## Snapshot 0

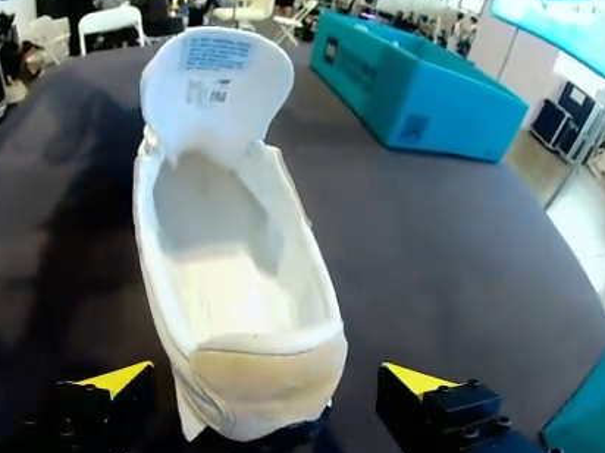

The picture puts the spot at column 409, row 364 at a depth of 20.9 centimeters.
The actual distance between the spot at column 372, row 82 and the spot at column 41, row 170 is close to 47.5 centimeters.
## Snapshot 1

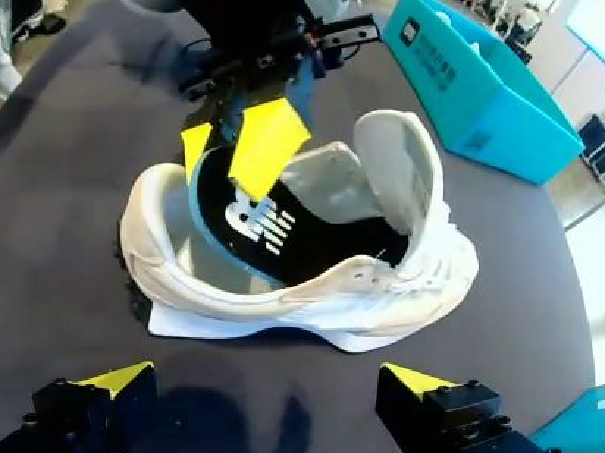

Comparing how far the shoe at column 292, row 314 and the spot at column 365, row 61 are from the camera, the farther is the spot at column 365, row 61.
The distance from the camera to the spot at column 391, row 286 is 16.3 centimeters.
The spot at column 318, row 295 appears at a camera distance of 14.9 centimeters.
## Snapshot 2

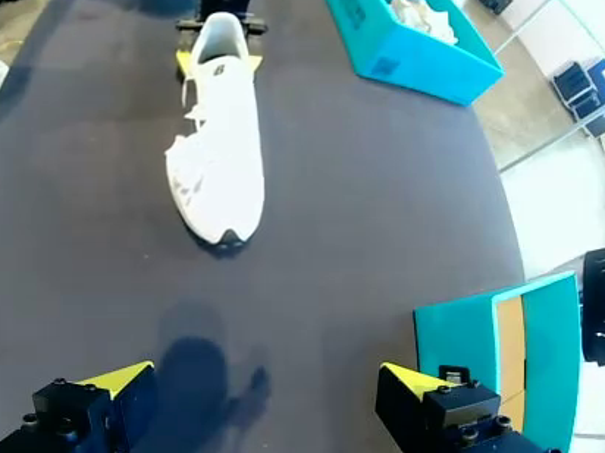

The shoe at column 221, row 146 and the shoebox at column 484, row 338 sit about 34.6 centimeters from each other.
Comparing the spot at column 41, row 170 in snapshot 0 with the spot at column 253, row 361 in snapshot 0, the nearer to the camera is the spot at column 253, row 361 in snapshot 0.
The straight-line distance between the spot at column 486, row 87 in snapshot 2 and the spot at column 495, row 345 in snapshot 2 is 54.1 centimeters.
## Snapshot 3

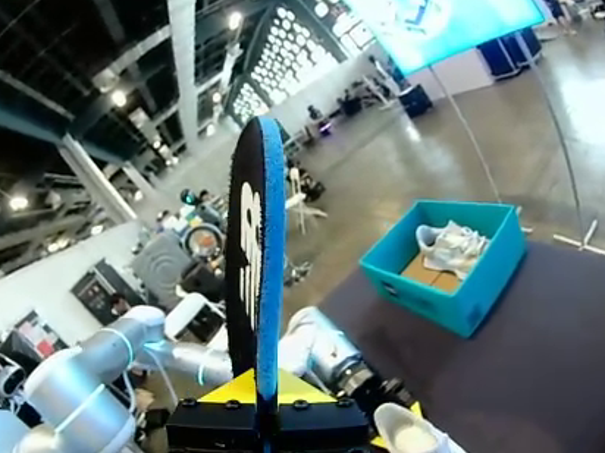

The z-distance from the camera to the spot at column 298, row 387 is 9.4 centimeters.
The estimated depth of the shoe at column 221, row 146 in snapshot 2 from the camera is 29.6 centimeters.
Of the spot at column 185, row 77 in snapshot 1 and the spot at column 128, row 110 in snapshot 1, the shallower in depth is the spot at column 128, row 110 in snapshot 1.
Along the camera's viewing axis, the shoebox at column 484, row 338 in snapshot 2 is 28.2 centimeters out.
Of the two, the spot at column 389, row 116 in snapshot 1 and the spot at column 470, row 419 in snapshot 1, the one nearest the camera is the spot at column 470, row 419 in snapshot 1.
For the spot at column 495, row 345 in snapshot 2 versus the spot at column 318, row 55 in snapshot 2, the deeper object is the spot at column 318, row 55 in snapshot 2.
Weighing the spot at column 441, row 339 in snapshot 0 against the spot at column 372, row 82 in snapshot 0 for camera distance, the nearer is the spot at column 441, row 339 in snapshot 0.
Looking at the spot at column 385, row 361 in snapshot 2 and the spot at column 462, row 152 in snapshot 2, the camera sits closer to the spot at column 385, row 361 in snapshot 2.
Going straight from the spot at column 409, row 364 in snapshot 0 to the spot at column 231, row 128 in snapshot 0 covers 20.4 centimeters.
